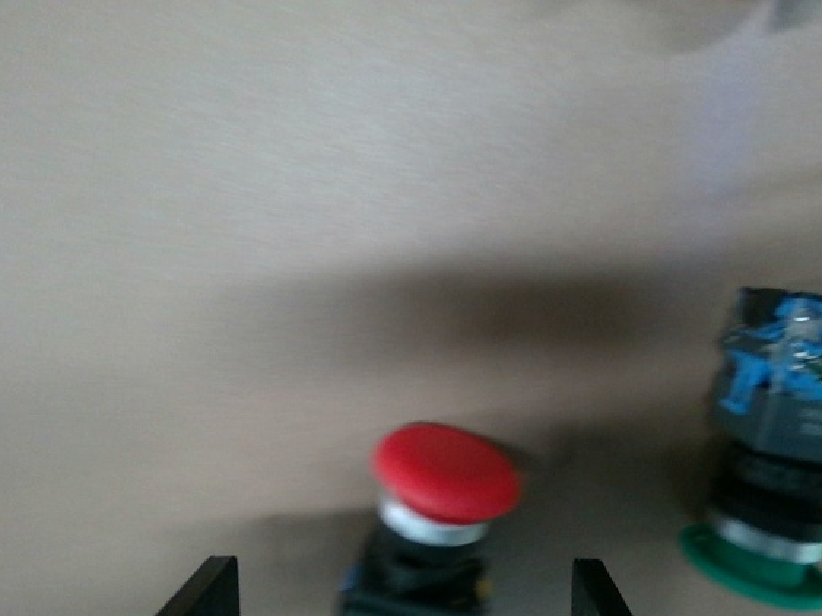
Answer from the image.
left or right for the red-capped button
Right.

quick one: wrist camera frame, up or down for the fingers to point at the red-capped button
Up.

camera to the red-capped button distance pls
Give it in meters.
Around 0.149 m.

